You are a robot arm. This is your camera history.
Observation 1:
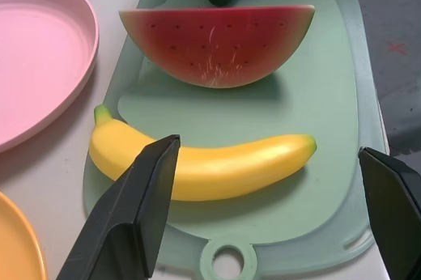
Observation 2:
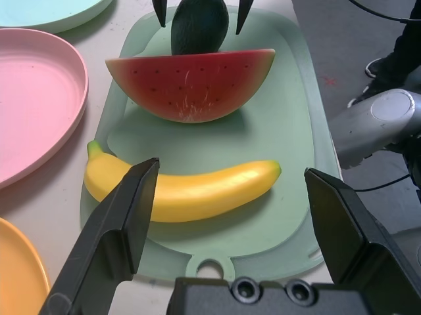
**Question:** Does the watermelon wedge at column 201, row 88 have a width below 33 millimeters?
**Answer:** no

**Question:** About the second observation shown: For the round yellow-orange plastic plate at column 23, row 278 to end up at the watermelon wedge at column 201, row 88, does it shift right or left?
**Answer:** right

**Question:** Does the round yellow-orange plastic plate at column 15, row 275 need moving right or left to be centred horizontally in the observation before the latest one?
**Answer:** right

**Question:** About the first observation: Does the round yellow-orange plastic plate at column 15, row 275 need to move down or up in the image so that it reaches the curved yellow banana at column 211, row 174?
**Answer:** up

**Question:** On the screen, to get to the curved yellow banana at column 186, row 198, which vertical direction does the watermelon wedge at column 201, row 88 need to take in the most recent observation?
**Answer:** down

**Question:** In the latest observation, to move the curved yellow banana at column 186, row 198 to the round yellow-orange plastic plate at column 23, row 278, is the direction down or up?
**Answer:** down

